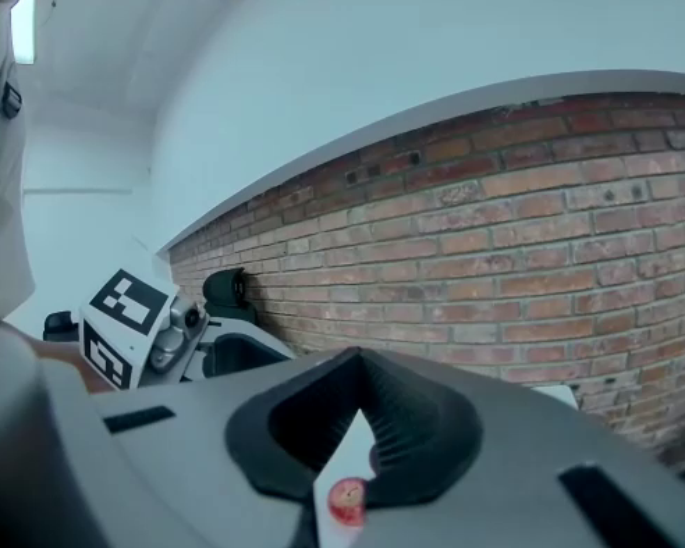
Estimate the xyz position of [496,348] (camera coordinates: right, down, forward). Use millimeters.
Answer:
(363, 192, 421)

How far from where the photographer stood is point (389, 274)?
0.554m

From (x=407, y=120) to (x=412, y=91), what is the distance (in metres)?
0.064

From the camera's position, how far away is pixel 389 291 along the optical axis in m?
0.563

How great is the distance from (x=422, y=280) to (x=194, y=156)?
3.986 feet

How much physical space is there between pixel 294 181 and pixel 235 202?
0.941 ft

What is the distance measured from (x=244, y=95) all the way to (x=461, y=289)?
96.0cm

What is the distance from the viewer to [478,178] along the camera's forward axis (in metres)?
0.378

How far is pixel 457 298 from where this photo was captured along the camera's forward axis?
46.0 centimetres

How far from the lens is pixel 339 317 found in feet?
2.233

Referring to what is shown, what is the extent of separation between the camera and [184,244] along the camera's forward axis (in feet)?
4.952

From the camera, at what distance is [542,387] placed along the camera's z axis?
0.356m

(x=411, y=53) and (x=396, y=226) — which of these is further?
(x=396, y=226)

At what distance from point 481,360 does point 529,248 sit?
0.982 feet

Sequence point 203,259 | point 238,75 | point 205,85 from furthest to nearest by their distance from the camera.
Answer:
point 203,259 → point 205,85 → point 238,75

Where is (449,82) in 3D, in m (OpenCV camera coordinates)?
(0.182, -0.342, 0.255)

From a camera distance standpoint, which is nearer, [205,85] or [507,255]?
[507,255]

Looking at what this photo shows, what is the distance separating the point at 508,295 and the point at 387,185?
15.81 inches

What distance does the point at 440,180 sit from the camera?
1.402 feet

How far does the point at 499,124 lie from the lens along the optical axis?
0.317m

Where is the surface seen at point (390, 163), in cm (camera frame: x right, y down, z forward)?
(12.0, -28.6, 48.8)

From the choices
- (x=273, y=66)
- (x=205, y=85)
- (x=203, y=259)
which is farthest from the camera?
(x=203, y=259)

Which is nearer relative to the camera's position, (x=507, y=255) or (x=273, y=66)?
(x=507, y=255)
